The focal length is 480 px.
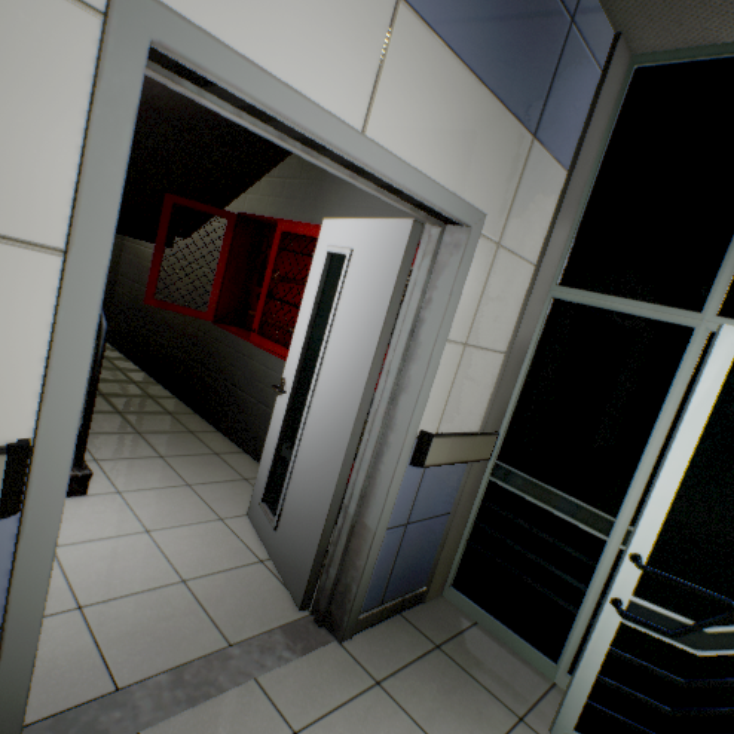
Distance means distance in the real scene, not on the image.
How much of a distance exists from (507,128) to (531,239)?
2.02ft

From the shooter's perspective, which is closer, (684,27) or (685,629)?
(685,629)

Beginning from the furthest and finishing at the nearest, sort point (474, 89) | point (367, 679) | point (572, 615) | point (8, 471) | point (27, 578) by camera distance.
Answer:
point (572, 615), point (367, 679), point (474, 89), point (27, 578), point (8, 471)

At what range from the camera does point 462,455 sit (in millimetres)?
2616

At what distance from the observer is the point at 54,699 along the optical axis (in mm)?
1672

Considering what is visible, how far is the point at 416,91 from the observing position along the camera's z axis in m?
1.67

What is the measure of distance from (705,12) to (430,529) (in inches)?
110

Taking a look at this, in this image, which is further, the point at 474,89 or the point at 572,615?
the point at 572,615

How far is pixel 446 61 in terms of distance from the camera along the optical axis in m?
1.73

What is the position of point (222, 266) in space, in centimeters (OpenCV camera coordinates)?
(-132, -91, 432)

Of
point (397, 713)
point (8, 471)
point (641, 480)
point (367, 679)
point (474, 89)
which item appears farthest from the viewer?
point (641, 480)

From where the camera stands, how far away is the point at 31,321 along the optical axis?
107 cm

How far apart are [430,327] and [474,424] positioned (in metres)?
0.81

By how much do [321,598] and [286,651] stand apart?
0.31 m

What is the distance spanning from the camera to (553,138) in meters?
2.37

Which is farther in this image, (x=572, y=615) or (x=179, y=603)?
(x=572, y=615)

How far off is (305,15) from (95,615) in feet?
8.06

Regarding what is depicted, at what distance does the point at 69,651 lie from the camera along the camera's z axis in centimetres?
188

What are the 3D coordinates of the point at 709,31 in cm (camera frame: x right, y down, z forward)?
(158, -154, 228)

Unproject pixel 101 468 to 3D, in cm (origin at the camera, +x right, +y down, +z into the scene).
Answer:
(-192, 74, 337)

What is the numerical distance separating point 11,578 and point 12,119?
42.4 inches

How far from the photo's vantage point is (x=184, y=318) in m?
5.43

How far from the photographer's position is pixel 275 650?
86.2 inches
